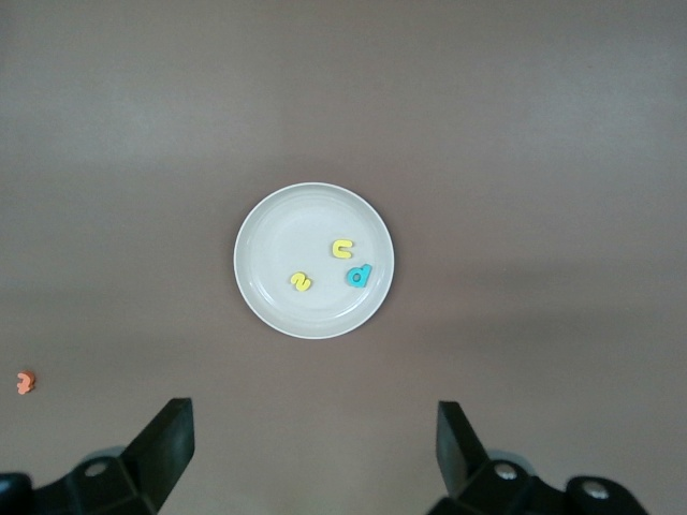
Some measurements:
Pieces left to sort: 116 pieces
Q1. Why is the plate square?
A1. The plate isn't square; it's round.

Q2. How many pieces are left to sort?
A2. There are 116 pieces left to sort.

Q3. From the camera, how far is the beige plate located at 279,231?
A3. 527mm

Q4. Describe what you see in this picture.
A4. A round white plate holding two yellow pieces and one blue piece shaped like characters sits on a plain grey-brown surface, with a small orange piece off to the left and two black gripper fingers at the bottom edge.

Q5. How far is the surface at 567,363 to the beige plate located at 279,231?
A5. 430mm

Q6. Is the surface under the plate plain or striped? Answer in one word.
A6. Plain

